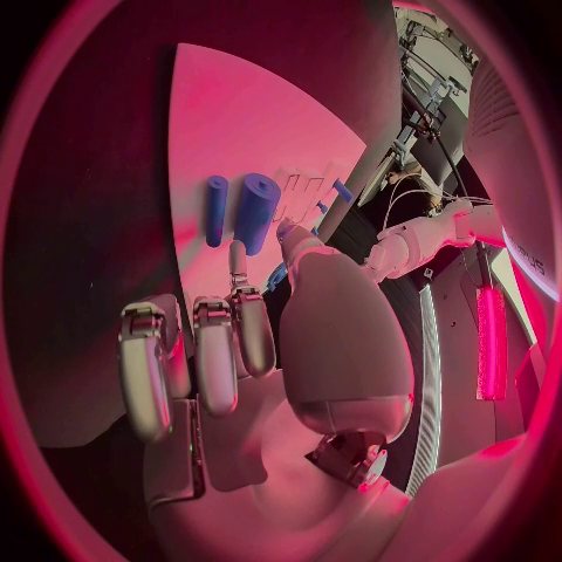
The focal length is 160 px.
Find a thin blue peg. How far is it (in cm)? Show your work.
Location: (216, 210)
Opposite edges: (211, 246), (218, 176)
Apparent size = sqrt((218 - 211)^2 + (246 - 176)^2) = 70 px
True size: about 4.9 cm
Distance from the camera = focal length * true size / apparent size = 160 * 4.9 / 70 = 11.2 cm
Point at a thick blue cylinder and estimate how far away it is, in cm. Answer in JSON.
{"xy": [255, 211], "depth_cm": 12.3}
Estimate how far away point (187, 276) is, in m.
0.146
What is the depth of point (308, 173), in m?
0.165
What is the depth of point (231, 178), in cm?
11.1
